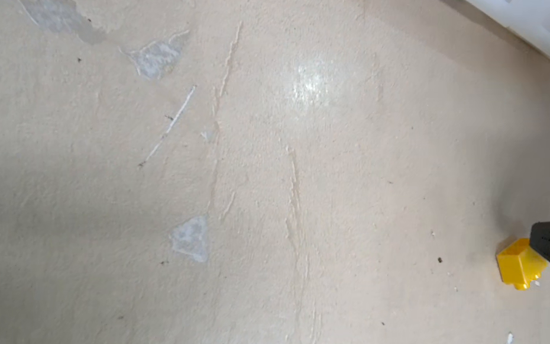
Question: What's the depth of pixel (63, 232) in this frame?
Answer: Its depth is about 14.4 cm.

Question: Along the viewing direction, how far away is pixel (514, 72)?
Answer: I'd estimate 30.0 cm.

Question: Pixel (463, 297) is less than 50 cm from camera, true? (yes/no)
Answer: Yes

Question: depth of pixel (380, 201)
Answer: Approximately 21.7 cm.

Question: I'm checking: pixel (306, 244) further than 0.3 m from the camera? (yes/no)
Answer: No

